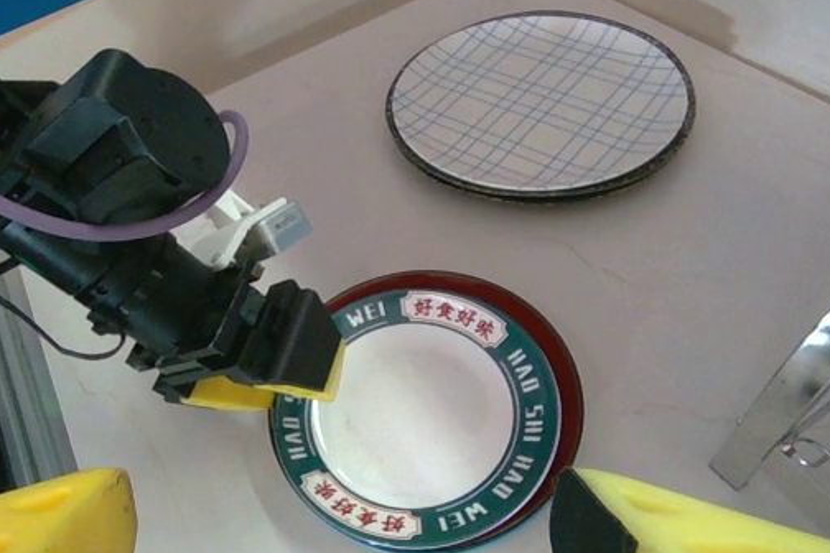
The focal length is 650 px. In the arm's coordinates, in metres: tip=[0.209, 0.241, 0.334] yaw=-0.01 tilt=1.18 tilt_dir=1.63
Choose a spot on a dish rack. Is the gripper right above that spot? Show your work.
Dish rack: at (812, 458)
Spot straight below the gripper: below the image
Error right in the image ≈ 0.231 m
Error up in the image ≈ 0.126 m
Image right, in the arm's axes = (cos(yaw), sin(yaw)) = (cos(-0.01), sin(-0.01)) = (1.000, -0.010)
Image up, in the arm's axes = (-sin(yaw), cos(yaw)) = (0.010, 1.000)
Move = error right × image right + error up × image up = 0.231 × (1.000, -0.010) + 0.126 × (0.010, 1.000) = (0.232, 0.124) m
Goal = tip + move = (0.209, 0.241) + (0.232, 0.124) = (0.441, 0.365) m
Length of the move = √(0.232² + 0.124²) = 0.263 m
Lined up (within 0.02 m)? 0.263 ≥ 0.02, so no
